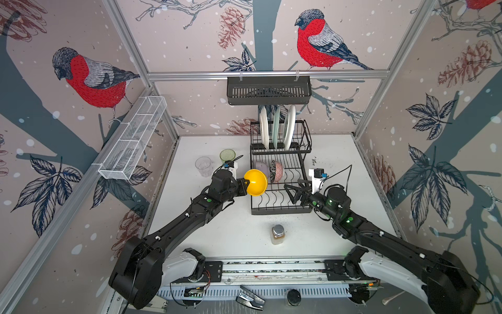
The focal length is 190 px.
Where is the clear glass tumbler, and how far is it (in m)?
(204, 164), 1.049 m
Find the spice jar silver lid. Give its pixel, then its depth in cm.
(278, 235), 73.4 cm
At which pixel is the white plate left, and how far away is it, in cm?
(263, 122), 78.1 cm
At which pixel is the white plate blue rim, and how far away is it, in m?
(289, 129), 0.774 m
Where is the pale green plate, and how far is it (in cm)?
(276, 121), 77.7 cm
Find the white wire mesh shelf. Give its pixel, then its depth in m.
(142, 120), 0.869 m
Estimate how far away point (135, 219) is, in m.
0.875
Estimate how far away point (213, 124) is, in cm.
121.6
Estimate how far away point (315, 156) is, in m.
1.121
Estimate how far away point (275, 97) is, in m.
1.079
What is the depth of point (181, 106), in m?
1.115
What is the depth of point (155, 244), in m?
0.438
